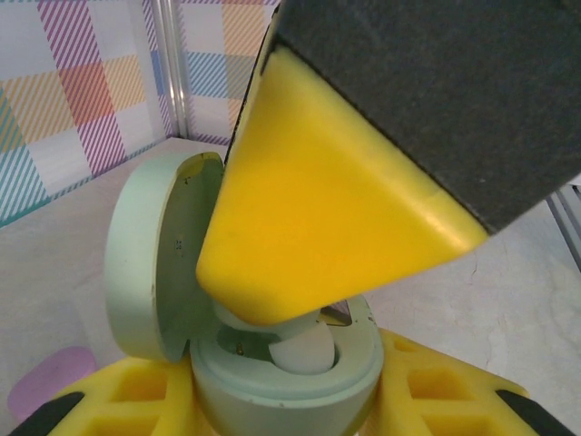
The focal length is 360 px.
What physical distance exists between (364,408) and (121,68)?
73.7 centimetres

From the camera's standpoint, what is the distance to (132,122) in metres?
0.70

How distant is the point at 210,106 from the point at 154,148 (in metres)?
0.16

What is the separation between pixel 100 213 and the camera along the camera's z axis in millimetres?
507

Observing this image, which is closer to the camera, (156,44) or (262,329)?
(262,329)

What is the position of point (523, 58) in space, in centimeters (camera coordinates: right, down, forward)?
(2.6, -1.8, 3.9)

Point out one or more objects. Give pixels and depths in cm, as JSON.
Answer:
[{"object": "earbud", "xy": [304, 351], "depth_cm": 6.2}, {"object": "pale mint charging case", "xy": [290, 386], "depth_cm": 5.6}]

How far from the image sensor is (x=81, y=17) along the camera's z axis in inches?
22.01

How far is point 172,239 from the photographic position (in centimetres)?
6.0

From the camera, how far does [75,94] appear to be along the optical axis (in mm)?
574

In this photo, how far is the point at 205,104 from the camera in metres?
0.79

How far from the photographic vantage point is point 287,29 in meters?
0.04

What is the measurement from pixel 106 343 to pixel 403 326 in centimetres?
27.6

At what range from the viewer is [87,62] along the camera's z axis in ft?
1.92

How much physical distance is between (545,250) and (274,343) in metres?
0.51

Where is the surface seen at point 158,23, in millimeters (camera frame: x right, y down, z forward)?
(-252, -388, 700)

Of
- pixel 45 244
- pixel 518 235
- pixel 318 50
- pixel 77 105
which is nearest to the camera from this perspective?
pixel 318 50

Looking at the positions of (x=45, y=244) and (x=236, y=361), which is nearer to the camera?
(x=236, y=361)
